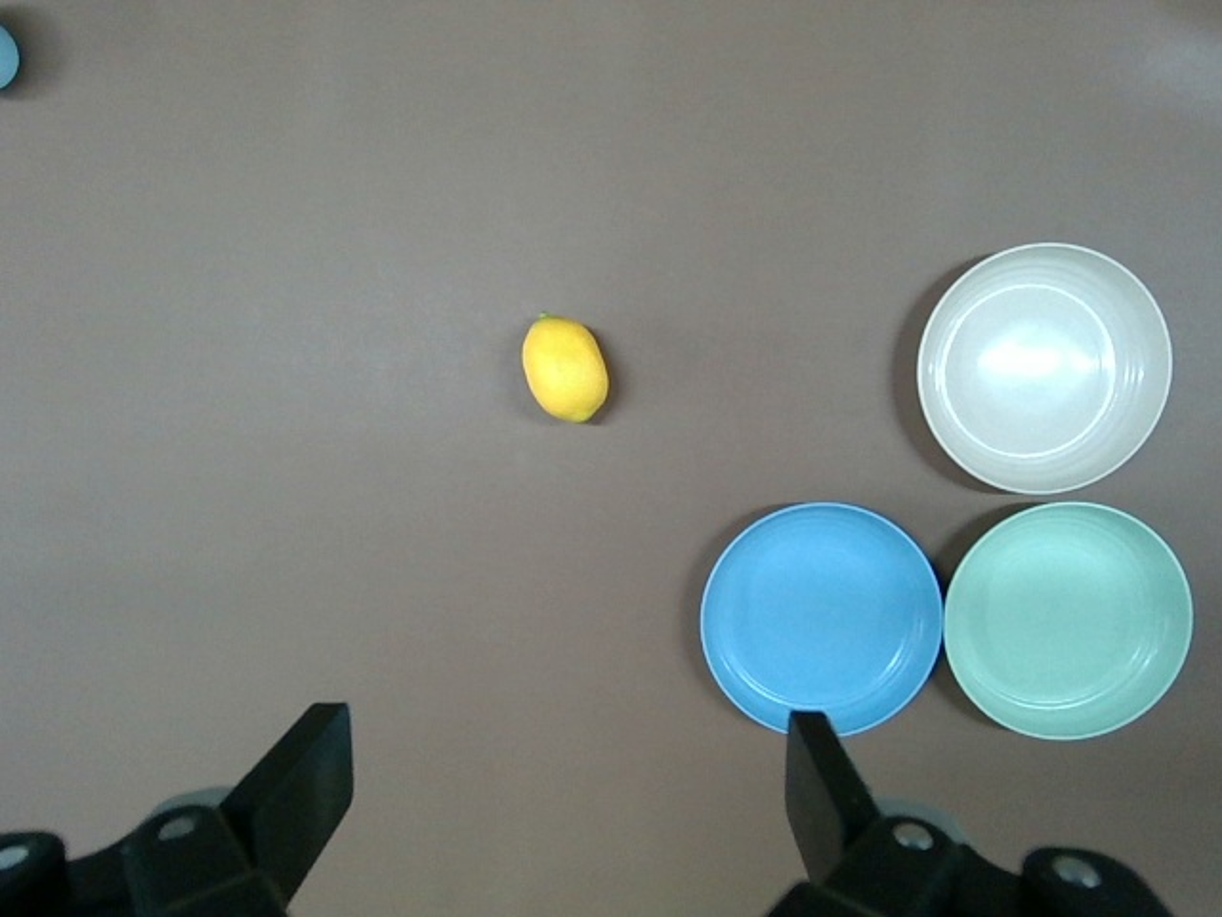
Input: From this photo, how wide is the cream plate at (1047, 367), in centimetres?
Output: about 20cm
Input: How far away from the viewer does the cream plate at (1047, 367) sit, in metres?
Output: about 0.60m
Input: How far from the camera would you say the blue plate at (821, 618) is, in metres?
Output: about 0.62m
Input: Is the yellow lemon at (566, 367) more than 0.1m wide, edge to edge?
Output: no
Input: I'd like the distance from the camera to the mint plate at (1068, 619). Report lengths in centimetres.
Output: about 61cm
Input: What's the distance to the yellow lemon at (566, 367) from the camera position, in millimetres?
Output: about 557mm
